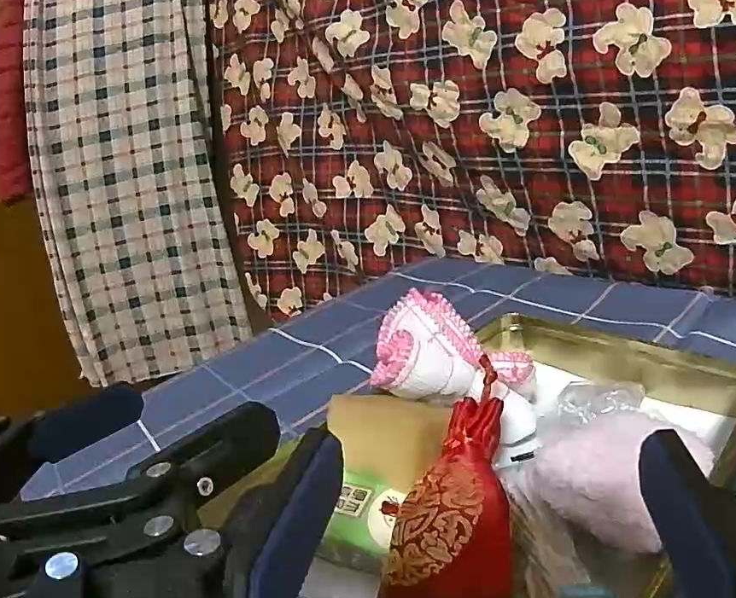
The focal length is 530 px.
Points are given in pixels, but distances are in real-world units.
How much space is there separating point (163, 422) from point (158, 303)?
641 mm

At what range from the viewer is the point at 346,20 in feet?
2.103

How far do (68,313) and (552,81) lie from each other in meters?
0.949

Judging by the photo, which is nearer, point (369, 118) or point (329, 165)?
point (369, 118)

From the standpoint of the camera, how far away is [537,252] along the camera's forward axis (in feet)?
1.967

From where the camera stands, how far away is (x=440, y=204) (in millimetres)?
686

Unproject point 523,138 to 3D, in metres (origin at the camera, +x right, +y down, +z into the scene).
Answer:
(0.158, -0.170, 0.514)

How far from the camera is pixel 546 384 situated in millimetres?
352

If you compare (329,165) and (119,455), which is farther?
(329,165)

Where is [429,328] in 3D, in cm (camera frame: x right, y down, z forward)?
(3.5, 1.7, 30.0)

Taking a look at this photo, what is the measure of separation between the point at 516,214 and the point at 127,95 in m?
0.765

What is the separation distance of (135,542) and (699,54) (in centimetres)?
48.0

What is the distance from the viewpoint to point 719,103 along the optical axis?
1.148 ft

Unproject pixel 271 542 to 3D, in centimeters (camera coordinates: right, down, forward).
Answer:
(-1.8, 4.0, 8.0)

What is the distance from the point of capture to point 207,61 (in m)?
0.922

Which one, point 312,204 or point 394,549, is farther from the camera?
point 312,204

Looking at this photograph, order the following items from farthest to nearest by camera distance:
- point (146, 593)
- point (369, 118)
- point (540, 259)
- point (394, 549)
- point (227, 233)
point (227, 233), point (369, 118), point (540, 259), point (394, 549), point (146, 593)

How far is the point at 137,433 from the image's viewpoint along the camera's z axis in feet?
1.352

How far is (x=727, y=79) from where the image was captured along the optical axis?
1.097ft

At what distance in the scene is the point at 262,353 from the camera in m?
0.518

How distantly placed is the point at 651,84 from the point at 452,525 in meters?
0.405

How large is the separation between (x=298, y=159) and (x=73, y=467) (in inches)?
24.11

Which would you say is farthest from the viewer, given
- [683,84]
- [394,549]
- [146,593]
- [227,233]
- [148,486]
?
[227,233]
